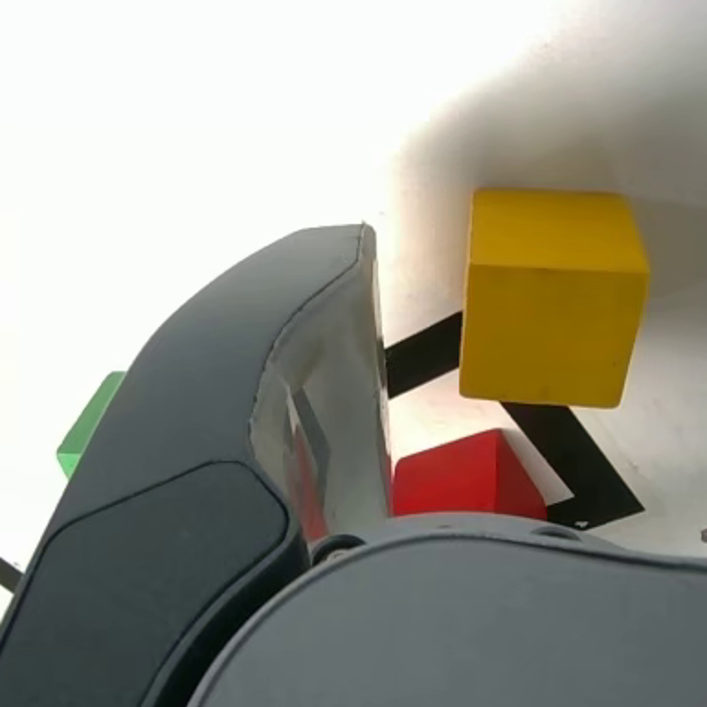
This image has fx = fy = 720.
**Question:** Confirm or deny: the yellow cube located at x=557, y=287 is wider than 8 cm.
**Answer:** no

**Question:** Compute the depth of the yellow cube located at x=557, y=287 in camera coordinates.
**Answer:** Close to 16.1 cm.

